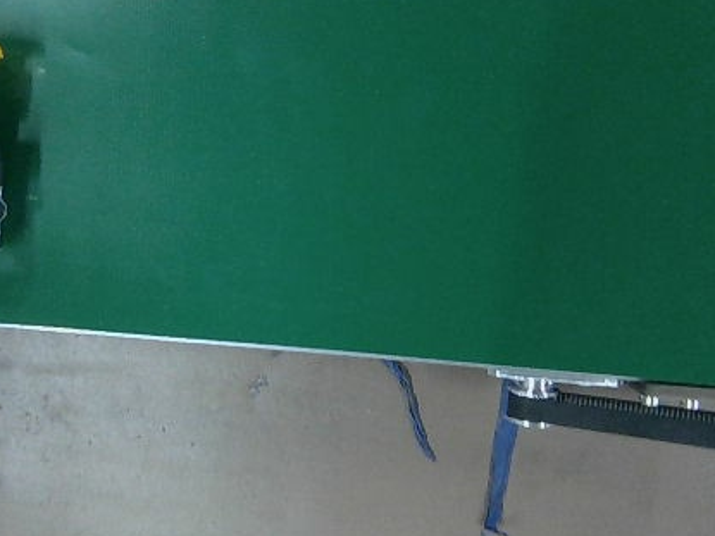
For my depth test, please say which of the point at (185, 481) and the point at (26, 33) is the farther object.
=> The point at (185, 481).
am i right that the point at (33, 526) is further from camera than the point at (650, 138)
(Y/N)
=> Y.
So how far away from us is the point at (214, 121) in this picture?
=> 302 millimetres.
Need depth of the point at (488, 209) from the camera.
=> 302 millimetres.
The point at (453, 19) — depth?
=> 299 millimetres.
